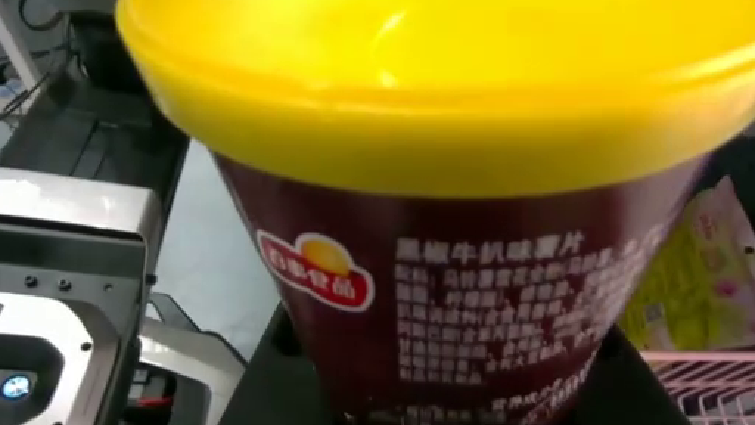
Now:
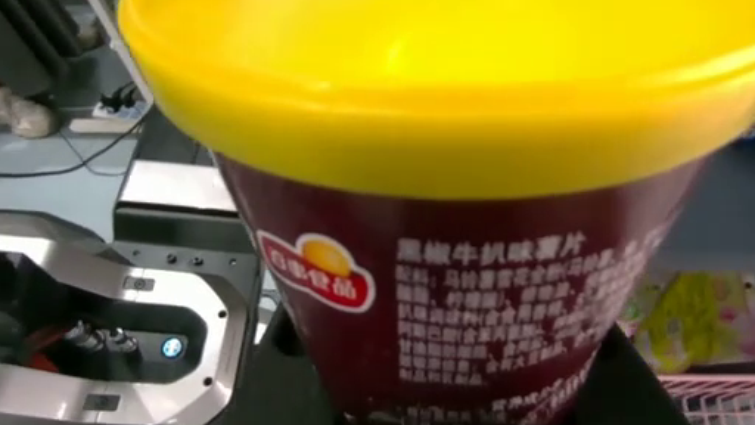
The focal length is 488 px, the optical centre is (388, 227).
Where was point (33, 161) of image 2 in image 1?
out of view
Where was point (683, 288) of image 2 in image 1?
[664, 263]
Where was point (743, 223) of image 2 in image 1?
out of view
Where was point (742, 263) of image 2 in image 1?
out of view
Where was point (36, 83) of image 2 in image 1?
out of view
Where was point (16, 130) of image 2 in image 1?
out of view
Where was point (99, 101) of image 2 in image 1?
out of view
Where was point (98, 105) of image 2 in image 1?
out of view
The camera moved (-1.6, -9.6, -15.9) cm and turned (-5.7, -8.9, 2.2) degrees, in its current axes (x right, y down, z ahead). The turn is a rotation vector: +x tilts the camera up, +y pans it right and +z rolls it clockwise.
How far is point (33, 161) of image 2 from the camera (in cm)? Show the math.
Match in image 1: out of view, so can't triangulate
Depth ≈ 154.1 cm
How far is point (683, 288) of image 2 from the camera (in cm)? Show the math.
Match in image 1: (664, 263)
Lens distortion: small
With the camera's turn undone = (664, 263) rotated by (5.7, 8.9, -2.2) degrees = (775, 202)
Parallax in x = 775 - 683 = 92 px
Pixels from centre = 775 - 388 = 387 px
Depth = (focal length · move right - pixels from centre · move ahead) / parallax = (488 · (-1.6) - 387 · (-15.9)) / 92 = (-780.8 - (-6153.3)) / 92 = 5372.5 / 92 = 58.4 cm
